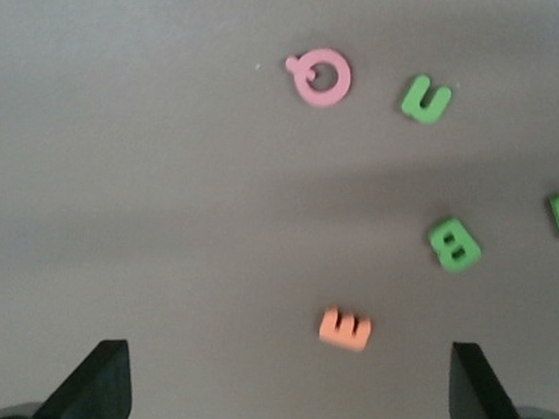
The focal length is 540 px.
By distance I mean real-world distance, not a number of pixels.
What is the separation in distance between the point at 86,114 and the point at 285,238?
5.68 inches

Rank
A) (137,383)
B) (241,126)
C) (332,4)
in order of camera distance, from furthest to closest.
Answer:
1. (137,383)
2. (241,126)
3. (332,4)

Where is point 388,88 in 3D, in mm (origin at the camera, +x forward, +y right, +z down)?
(315, 65, -72)

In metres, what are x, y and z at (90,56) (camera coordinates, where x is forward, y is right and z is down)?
(0.324, -0.111, -0.091)

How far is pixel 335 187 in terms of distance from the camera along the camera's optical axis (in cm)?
33.8

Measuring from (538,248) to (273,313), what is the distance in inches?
7.04

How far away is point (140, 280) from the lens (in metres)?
0.372

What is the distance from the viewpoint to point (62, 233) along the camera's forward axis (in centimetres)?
36.5

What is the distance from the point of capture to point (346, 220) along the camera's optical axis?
13.58 inches

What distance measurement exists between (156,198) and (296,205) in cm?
8.9

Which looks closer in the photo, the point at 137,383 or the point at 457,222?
the point at 457,222

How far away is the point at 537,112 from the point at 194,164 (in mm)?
212

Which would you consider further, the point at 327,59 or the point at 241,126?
the point at 241,126

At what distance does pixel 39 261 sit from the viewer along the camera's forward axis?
14.69 inches

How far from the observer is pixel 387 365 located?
37.9 centimetres

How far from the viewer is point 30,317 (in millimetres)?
388

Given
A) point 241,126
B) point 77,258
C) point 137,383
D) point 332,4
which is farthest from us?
point 137,383

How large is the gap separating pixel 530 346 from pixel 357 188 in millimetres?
165

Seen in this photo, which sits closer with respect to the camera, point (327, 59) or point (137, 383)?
point (327, 59)

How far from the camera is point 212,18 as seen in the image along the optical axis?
0.310 m

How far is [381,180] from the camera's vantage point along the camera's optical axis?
1.095 feet

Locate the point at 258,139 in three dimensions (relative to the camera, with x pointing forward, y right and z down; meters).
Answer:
(0.332, -0.012, -0.043)

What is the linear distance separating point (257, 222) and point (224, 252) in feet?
0.100
